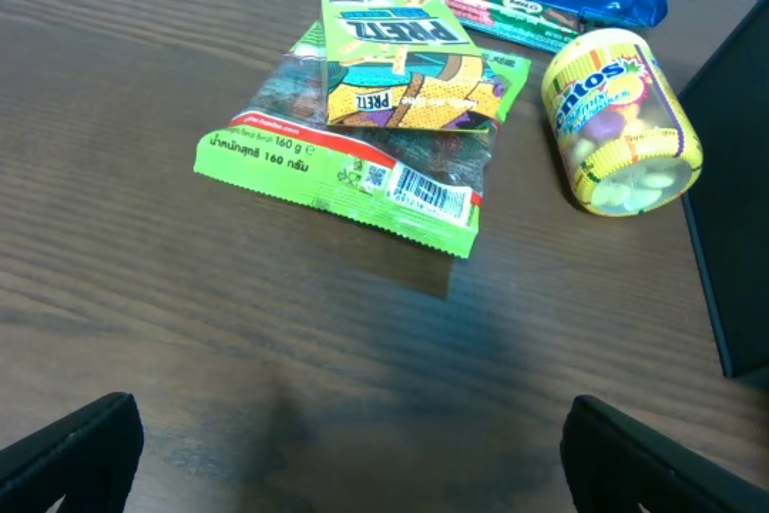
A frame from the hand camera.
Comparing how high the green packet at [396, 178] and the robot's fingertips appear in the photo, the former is higher.
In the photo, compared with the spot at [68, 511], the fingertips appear higher.
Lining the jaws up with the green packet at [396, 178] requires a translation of 2.2 cm right and 1.0 cm up.
